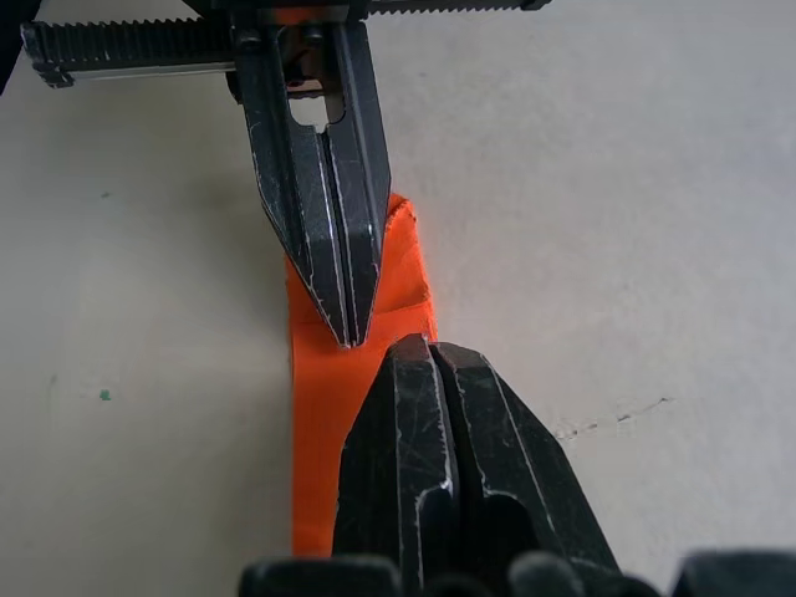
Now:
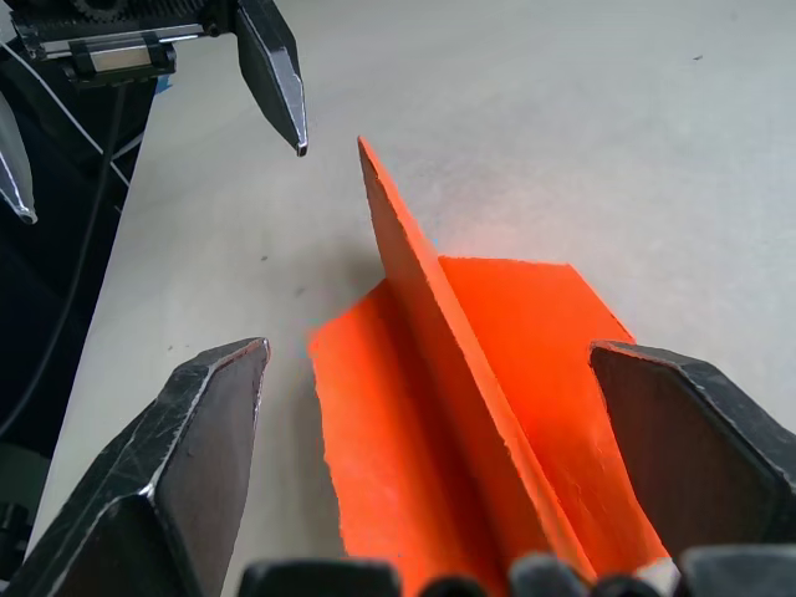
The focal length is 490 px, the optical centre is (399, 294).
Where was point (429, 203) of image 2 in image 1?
[459, 119]
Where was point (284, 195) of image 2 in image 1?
hidden
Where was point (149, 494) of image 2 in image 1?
on the gripper
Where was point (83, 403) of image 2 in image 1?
out of view
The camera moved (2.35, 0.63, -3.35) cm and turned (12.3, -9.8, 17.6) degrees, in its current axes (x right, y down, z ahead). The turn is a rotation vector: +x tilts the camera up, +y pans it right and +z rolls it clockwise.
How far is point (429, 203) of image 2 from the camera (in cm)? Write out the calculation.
In image 1: (459, 119)
Lens distortion: small
Without the rotation = (459, 119) rotated by (-12.3, 9.8, -17.6) degrees = (501, 204)
Shift in x = 501 - 429 = 72 px
Pixels from centre = 501 - 399 = 102 px
Depth = (focal length × move right - pixels from centre × move ahead) / shift = (490 × 2.35 - 102 × (-3.35)) / 72 = (1151.5 - (-341.7)) / 72 = 1493.2 / 72 = 20.7 cm
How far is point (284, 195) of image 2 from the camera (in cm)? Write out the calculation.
In image 1: hidden, so can't triangulate
Estimated depth ≈ 25.7 cm
